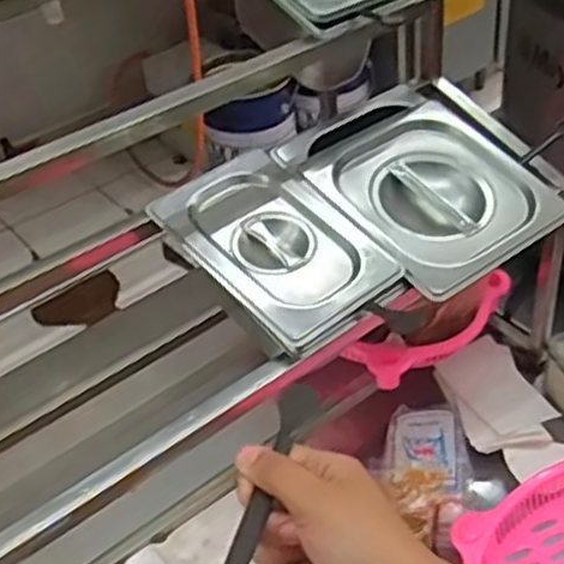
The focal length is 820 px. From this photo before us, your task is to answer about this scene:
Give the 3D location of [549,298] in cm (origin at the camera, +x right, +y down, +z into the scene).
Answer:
(26.5, 1.6, 79.1)

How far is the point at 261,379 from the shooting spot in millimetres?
572

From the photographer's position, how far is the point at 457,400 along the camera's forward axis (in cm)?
79.7

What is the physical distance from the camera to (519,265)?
887mm

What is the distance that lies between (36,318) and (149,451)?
6.085 feet

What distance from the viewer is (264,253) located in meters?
0.642

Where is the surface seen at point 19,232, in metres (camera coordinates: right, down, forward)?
(-0.786, -0.143, 2.666)

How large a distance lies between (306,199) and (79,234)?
2.110 m

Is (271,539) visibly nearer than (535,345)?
Yes

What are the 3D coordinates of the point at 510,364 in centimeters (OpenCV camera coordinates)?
(24.1, 8.6, 83.8)

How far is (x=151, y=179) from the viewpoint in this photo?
278.3cm

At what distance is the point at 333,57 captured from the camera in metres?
0.776

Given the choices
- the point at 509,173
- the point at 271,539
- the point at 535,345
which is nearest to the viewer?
the point at 271,539

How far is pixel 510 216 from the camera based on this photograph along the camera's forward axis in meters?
0.671

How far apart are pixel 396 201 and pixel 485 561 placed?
316 mm

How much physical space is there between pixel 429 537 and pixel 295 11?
44.9cm

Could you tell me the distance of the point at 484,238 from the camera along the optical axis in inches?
26.12

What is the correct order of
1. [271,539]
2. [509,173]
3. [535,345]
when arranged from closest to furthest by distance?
[271,539]
[509,173]
[535,345]

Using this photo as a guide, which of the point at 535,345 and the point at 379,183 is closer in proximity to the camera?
the point at 379,183

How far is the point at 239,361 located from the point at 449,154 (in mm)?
379

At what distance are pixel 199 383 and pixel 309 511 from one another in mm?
590

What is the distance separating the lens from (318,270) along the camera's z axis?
618 millimetres

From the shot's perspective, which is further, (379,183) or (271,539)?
(379,183)
